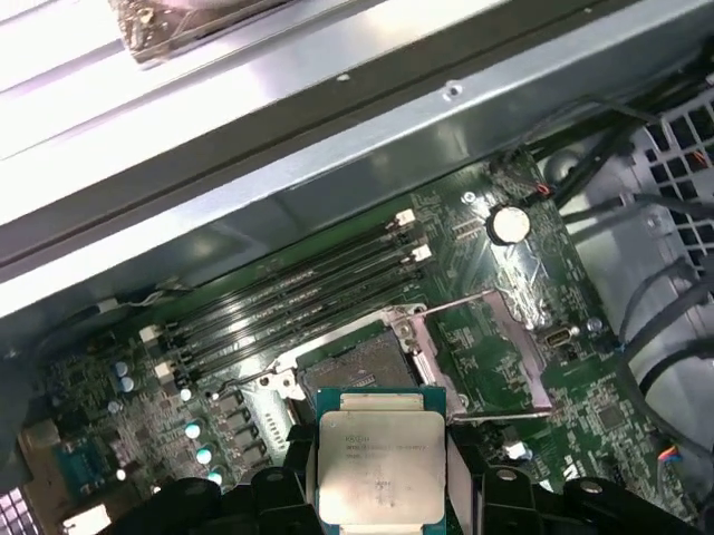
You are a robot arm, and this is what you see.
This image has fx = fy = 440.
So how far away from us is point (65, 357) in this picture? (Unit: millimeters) 248 mm
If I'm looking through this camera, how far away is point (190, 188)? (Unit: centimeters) 10.0 cm
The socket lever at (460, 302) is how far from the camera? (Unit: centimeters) 25.1 cm
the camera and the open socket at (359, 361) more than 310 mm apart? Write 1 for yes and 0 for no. 0
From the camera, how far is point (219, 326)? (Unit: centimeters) 24.7 cm
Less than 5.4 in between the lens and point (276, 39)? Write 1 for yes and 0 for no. 0
